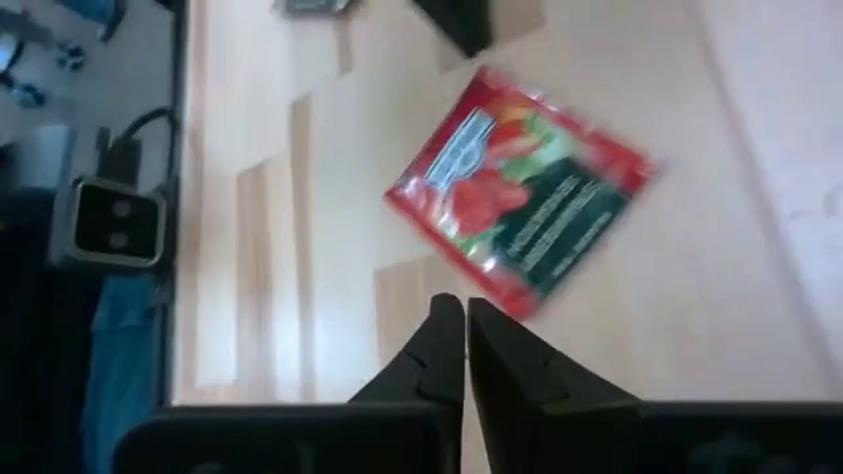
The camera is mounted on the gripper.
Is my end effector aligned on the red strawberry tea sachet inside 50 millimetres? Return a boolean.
true

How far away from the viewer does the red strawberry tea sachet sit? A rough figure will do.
149 millimetres

